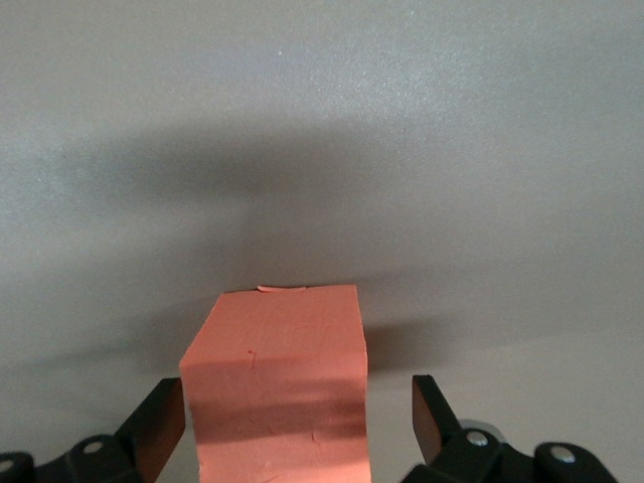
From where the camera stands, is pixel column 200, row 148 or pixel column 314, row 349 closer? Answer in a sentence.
That's pixel column 314, row 349.
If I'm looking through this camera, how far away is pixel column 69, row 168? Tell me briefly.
Around 16.3 cm.
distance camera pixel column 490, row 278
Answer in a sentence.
I'd estimate 17.9 cm.
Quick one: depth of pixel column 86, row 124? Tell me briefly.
15.9 cm from the camera.
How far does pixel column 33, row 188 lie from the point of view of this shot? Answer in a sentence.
It's 16.5 cm away.
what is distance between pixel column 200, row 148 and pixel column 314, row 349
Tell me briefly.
Around 9.5 cm.
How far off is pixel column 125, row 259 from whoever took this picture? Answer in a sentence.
Pixel column 125, row 259 sits about 17.4 cm away.
